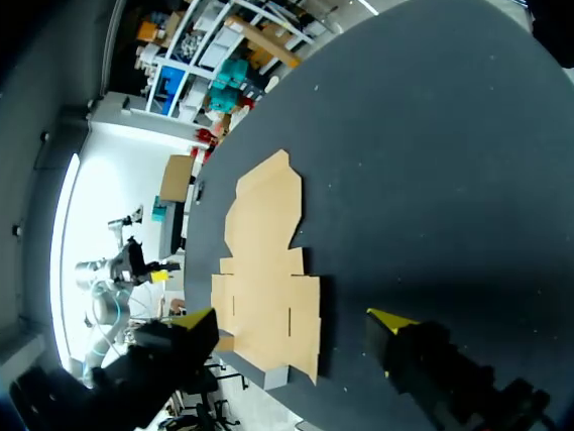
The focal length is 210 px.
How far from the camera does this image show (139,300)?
2382 mm

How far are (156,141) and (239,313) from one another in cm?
372.5

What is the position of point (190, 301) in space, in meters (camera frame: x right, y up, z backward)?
(-0.388, -0.334, -0.727)

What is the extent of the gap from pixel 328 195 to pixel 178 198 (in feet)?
4.45

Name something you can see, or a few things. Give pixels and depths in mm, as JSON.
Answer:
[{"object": "blank", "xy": [265, 265], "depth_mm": 350}]

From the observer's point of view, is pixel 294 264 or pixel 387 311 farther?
pixel 294 264

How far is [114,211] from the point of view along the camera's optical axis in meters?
2.44

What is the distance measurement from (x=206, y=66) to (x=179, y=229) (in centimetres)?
225.2

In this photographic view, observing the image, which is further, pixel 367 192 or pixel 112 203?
pixel 112 203

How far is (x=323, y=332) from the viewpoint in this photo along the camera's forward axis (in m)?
0.23

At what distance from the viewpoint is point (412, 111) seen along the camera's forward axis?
7.44 inches

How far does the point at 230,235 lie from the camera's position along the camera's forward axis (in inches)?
18.84

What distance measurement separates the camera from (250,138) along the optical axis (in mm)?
511

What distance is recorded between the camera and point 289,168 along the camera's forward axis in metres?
0.35

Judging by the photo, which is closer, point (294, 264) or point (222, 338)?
point (294, 264)

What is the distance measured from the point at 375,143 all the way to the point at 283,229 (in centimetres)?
18.4

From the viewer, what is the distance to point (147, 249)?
2.69m

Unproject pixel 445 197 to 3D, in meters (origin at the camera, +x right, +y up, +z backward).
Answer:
(0.145, 0.020, -0.154)
